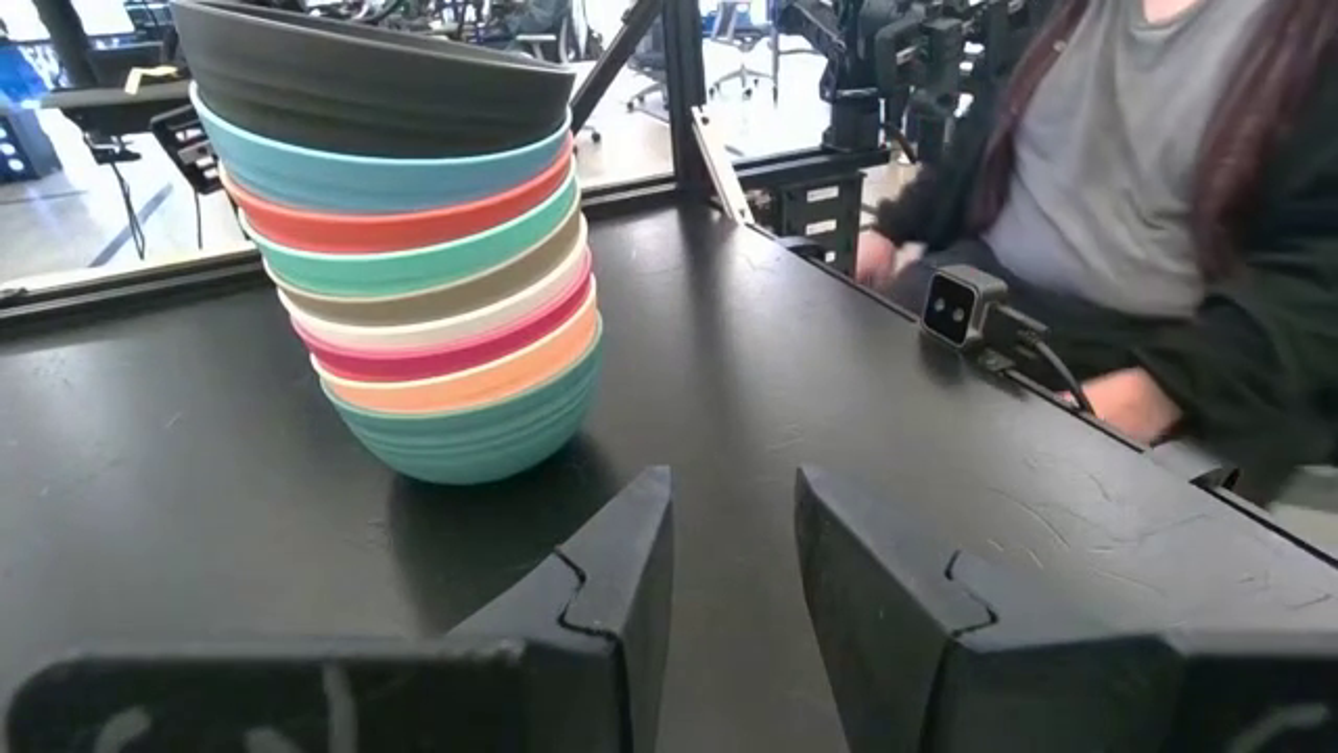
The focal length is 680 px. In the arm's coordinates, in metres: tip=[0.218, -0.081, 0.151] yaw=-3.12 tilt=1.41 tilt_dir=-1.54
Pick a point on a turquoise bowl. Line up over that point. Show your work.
Turquoise bowl: pixel (463, 448)
Where the gripper would land: below the picture
Error right in the picture ≈ -0.124 m
Error up in the picture ≈ 0.190 m
Picture right, in the arm's axes = (cos(yaw), sin(yaw)) = (cos(-3.12), sin(-3.12)) = (-1.000, -0.022)
Picture up, in the arm's axes = (-sin(yaw), cos(yaw)) = (0.022, -1.000)
Move = error right × picture right + error up × picture up = -0.124 × (-1.000, -0.022) + 0.190 × (0.022, -1.000) = (0.128, -0.187) m
Goal = tip + move = (0.218, -0.081) + (0.128, -0.187) = (0.346, -0.268) m
Length of the move = √(0.128² + (-0.187)²) = 0.227 m
Already lined up (within 0.02 m)? 0.227 ≥ 0.02, so no
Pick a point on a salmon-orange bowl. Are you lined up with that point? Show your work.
Salmon-orange bowl: pixel (481, 385)
Where the gripper would land: below the picture
Error right in the picture ≈ -0.107 m
Error up in the picture ≈ 0.188 m
Picture right, in the arm's axes = (cos(yaw), sin(yaw)) = (cos(-3.12), sin(-3.12)) = (-1.000, -0.022)
Picture up, in the arm's axes = (-sin(yaw), cos(yaw)) = (0.022, -1.000)
Move = error right × picture right + error up × picture up = -0.107 × (-1.000, -0.022) + 0.188 × (0.022, -1.000) = (0.111, -0.186) m
Goal = tip + move = (0.218, -0.081) + (0.111, -0.186) = (0.329, -0.267) m
Length of the move = √(0.111² + (-0.186)²) = 0.217 m
Lined up (within 0.02 m)? 0.217 ≥ 0.02, so no
